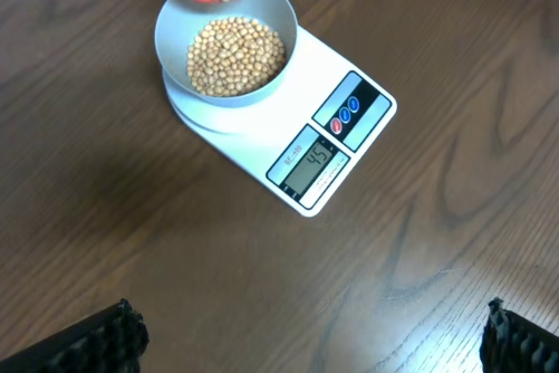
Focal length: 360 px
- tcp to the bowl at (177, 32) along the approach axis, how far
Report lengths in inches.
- 11.2 in.
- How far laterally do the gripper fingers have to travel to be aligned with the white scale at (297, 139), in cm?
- That's 1.8 cm to the left.
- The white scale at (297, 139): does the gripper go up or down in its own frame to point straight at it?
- You'd move down.
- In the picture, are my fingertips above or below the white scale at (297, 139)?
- In the picture, the fingertips are below the white scale at (297, 139).
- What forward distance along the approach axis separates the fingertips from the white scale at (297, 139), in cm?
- Around 27.4 cm forward.
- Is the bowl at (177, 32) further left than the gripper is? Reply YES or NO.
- YES
